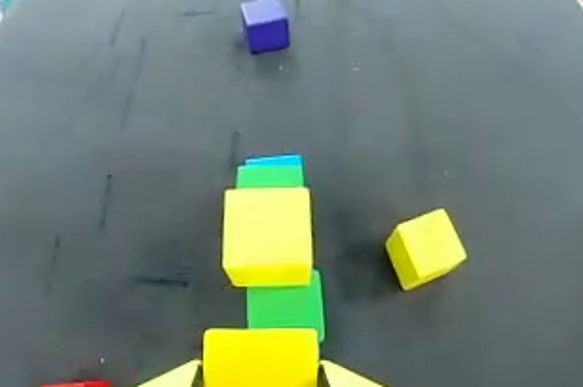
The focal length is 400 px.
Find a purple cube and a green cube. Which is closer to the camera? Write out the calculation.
Purple cube: pixel (264, 16), depth ≈ 26.7 cm
Green cube: pixel (272, 310), depth ≈ 15.8 cm
Compare the depths: 15.8 < 26.7
Answer: green cube
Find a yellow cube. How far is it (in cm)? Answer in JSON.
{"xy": [261, 372], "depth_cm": 10.3}
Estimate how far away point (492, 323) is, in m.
0.200
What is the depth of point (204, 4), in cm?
32.4
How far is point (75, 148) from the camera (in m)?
0.272
